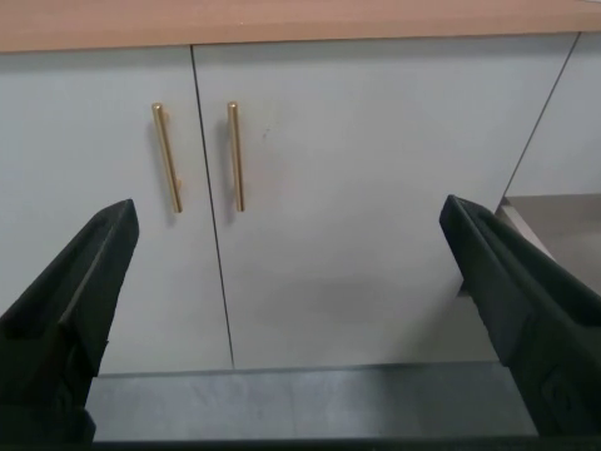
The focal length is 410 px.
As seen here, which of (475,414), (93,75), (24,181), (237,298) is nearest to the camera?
(93,75)

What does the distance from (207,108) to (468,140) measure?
300mm

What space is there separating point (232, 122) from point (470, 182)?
0.312 m

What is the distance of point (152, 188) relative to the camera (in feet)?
1.568

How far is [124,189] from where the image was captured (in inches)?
18.65

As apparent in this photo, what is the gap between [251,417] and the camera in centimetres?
82.0

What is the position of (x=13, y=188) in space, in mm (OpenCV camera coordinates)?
(-346, -45, 454)

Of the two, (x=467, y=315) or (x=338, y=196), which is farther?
(x=467, y=315)

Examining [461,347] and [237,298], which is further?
[461,347]

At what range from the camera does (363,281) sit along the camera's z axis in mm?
644

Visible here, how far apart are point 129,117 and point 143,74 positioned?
5.0 centimetres

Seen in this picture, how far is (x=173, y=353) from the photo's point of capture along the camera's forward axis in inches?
28.44

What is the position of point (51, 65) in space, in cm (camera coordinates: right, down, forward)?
(-23.7, -15.3, 36.5)

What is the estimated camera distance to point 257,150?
461mm

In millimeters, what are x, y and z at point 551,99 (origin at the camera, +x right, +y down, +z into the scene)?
(269, -136, 465)

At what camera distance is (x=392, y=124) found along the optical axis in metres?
0.459

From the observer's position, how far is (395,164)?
0.498 metres

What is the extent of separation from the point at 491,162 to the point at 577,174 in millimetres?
124

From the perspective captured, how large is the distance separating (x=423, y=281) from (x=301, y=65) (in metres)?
0.405

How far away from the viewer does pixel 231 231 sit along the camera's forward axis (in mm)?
541

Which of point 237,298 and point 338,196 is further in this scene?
point 237,298

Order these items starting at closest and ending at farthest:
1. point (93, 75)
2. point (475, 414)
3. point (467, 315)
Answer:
point (93, 75)
point (467, 315)
point (475, 414)

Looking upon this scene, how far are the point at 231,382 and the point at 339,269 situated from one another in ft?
1.381
